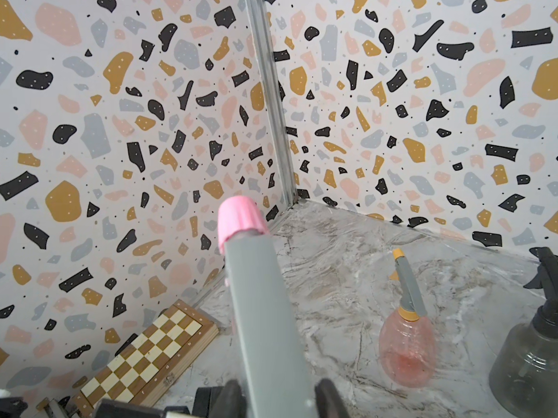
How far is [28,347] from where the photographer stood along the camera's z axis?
0.551m

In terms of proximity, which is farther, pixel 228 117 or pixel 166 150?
pixel 228 117

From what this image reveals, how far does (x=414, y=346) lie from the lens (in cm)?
46.5

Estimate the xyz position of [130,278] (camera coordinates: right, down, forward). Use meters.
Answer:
(-0.311, 0.136, 0.672)

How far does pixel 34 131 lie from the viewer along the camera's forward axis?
507mm

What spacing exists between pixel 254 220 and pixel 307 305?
0.579 meters

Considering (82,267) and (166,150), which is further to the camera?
(166,150)

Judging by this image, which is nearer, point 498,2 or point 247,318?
point 247,318

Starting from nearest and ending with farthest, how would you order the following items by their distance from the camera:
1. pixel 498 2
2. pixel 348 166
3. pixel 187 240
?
pixel 498 2, pixel 187 240, pixel 348 166

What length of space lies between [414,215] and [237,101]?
509mm

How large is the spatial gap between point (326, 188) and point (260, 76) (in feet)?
1.097

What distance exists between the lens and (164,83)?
0.652m

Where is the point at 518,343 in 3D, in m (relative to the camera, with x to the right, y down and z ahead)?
(0.306, 0.160, 0.408)

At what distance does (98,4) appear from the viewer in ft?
1.775

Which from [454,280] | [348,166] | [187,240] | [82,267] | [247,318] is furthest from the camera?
[348,166]

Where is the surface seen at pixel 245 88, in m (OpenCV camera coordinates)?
(-0.084, -0.281, 0.807)

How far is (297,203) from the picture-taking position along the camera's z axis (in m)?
1.002

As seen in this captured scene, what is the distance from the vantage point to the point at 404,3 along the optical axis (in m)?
0.589

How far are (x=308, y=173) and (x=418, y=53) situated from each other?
415 mm

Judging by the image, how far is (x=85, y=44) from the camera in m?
0.539

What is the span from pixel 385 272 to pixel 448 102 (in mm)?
342

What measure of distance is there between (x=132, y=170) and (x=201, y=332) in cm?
32.5

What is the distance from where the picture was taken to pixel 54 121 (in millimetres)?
525
